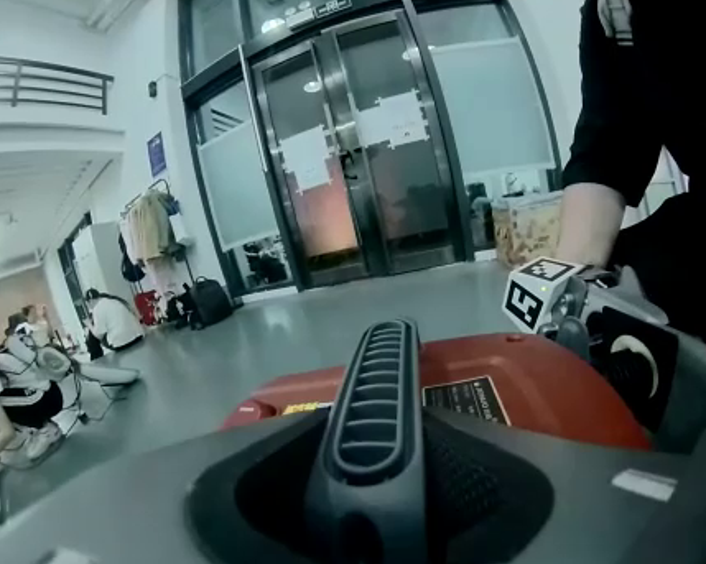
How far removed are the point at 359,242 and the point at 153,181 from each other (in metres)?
2.46

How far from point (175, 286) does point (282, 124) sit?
2039 millimetres

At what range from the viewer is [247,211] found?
8.238 ft

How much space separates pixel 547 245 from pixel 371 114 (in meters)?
1.75

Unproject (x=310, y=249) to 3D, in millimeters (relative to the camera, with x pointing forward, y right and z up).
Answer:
(2437, -425, 327)

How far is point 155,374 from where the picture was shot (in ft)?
4.34

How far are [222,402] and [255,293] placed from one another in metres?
1.85

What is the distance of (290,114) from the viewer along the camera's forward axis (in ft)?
6.84

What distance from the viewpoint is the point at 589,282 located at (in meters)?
0.20

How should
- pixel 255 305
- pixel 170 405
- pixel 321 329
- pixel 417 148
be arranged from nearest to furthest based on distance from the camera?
pixel 170 405, pixel 321 329, pixel 417 148, pixel 255 305

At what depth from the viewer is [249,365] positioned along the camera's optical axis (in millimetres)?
1204

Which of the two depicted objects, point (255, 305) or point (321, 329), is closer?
point (321, 329)

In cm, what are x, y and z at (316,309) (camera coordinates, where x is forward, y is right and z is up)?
(183.5, -27.1, -20.8)

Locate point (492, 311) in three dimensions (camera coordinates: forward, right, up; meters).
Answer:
(1.136, 0.703, -0.148)

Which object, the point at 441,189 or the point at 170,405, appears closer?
the point at 170,405

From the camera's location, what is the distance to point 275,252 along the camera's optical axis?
2.60m

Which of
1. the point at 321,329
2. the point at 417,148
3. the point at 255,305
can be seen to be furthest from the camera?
the point at 255,305

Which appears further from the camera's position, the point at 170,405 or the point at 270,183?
the point at 270,183

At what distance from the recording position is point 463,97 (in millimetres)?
1710

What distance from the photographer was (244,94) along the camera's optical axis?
217.3 centimetres

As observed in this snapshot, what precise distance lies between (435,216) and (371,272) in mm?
779

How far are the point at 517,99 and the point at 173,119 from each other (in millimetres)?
3406

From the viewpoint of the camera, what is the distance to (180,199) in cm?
228.7
